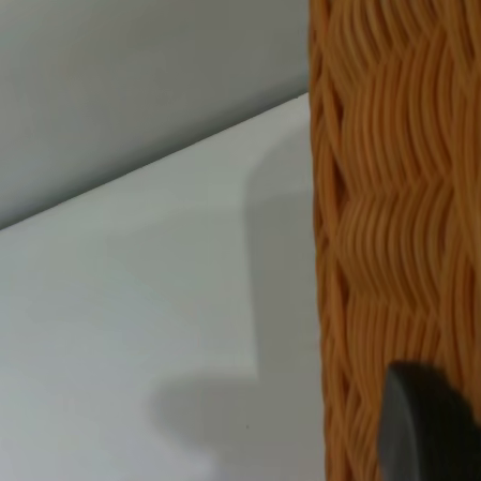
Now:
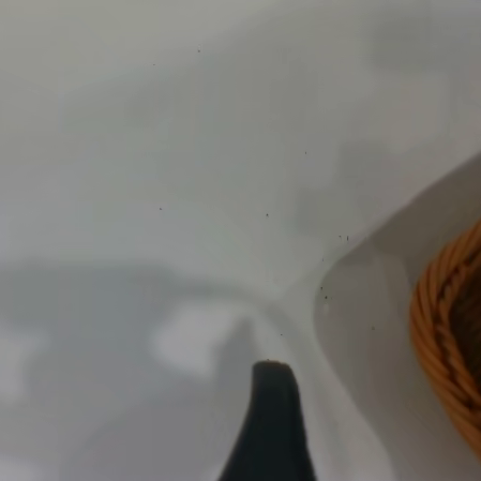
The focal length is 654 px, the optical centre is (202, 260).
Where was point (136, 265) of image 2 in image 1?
[209, 476]
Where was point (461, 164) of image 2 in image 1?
out of view
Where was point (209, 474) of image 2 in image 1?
out of view
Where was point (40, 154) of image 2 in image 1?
[135, 351]
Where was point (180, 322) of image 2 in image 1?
out of view
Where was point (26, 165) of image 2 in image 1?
[121, 360]
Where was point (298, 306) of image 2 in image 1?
out of view
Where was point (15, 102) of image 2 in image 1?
[122, 299]
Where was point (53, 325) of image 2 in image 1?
out of view
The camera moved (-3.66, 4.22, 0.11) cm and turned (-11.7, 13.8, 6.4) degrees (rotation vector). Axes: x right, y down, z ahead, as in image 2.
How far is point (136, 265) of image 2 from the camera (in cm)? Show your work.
Same point in image 1: (209, 476)
Lens distortion: small
Corrected for the turn = (209, 476) rotated by (11.7, -13.8, -6.4) degrees = (68, 345)
Parallax in y = 345 - 265 = 80 px
Pixels from centre = 345 - 260 = 85 px
Depth = (focal length × move down - pixels from centre × move ahead) / parallax = (654 × 4.22 - 85 × 0.11) / 80 = (2759.88 - 9.35) / 80 = 2750.53 / 80 = 34.4 cm
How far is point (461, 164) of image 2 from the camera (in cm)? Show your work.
Same point in image 1: out of view, so can't triangulate
Depth by eye ≈ 37.1 cm
